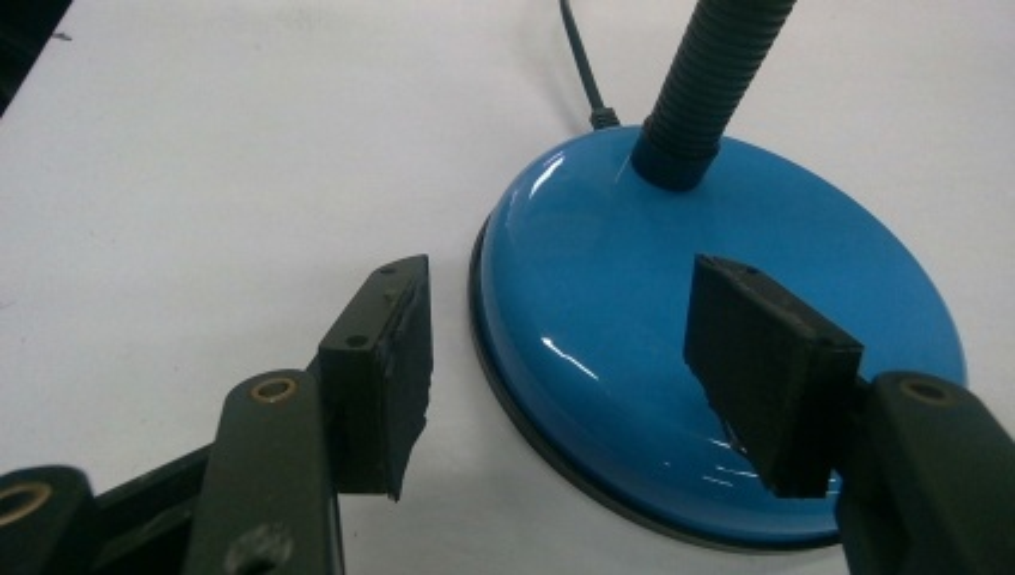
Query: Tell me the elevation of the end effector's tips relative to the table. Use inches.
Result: 1.5 inches
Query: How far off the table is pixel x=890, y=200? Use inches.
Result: 0.0 inches
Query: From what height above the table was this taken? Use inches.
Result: 4.8 inches
